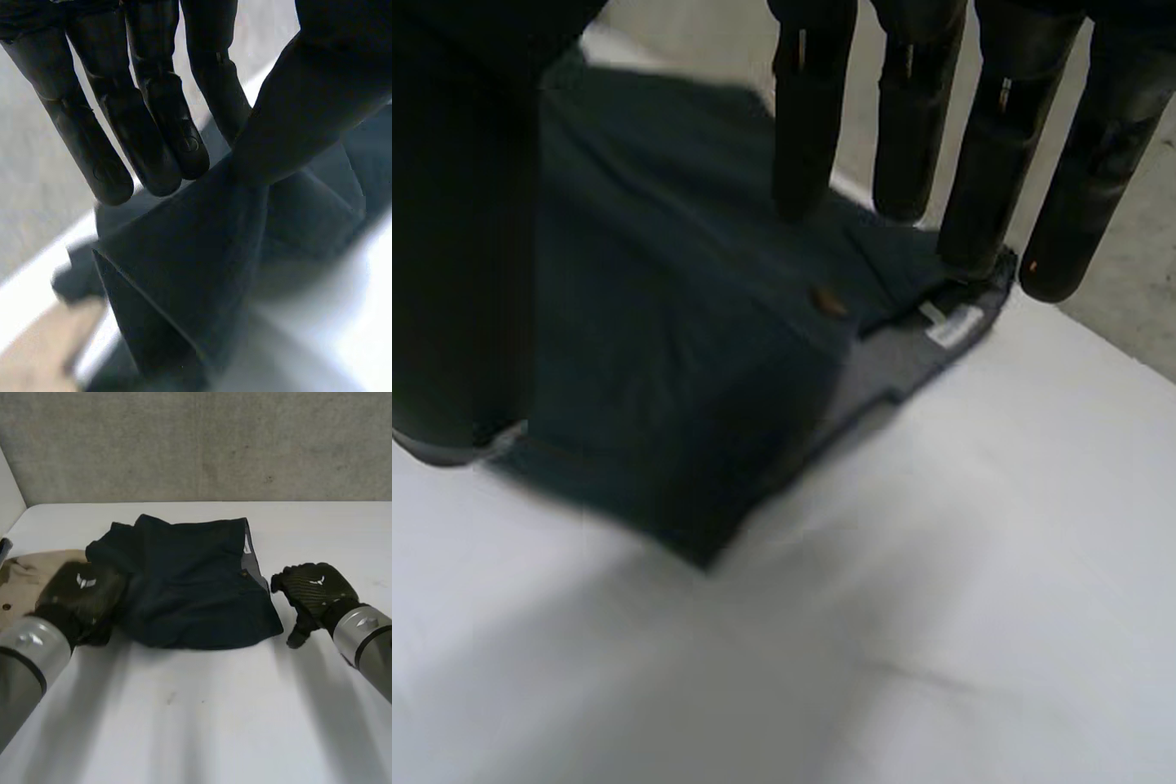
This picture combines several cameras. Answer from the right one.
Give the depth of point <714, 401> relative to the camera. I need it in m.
0.280 meters.

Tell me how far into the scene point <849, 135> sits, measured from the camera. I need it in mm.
729 millimeters.

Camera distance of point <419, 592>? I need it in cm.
16.8 centimeters.

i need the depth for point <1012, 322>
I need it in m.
0.528 meters.

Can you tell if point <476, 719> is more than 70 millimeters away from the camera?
Yes.

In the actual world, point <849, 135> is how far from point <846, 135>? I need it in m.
0.004 meters.

